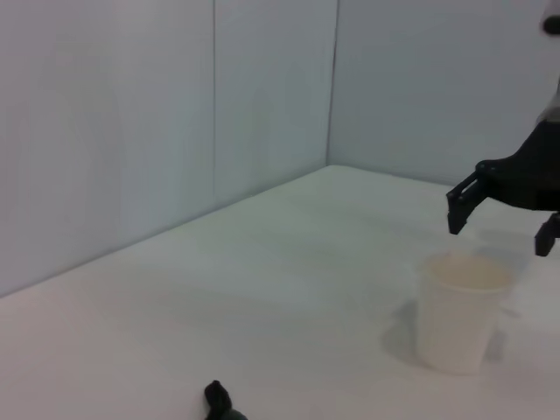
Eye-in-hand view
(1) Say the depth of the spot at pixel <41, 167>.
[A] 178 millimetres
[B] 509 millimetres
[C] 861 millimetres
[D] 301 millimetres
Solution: B
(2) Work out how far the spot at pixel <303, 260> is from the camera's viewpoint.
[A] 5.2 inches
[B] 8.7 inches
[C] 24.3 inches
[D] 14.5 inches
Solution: C
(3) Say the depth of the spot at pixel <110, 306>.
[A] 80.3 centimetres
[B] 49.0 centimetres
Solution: B
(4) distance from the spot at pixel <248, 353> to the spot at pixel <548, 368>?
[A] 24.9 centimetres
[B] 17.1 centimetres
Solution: A
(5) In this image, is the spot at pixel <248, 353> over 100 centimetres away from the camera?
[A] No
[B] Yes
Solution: A
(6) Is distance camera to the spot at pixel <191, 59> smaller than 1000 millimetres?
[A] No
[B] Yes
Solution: B
